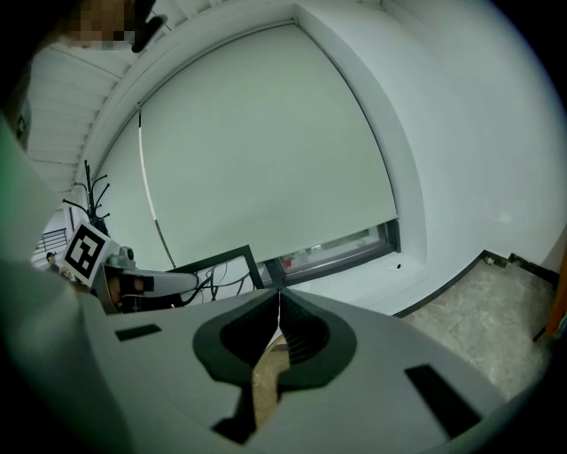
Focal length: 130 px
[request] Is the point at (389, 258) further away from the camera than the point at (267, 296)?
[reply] yep
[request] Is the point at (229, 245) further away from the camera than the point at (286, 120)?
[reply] yep
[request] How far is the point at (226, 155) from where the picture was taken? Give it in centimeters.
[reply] 72.6cm
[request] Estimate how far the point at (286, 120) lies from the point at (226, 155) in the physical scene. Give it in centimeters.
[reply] 41.2cm
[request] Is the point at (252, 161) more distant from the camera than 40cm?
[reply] yep
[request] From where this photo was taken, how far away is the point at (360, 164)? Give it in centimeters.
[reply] 65.8cm
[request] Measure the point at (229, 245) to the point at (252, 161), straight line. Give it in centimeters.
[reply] 53.7cm
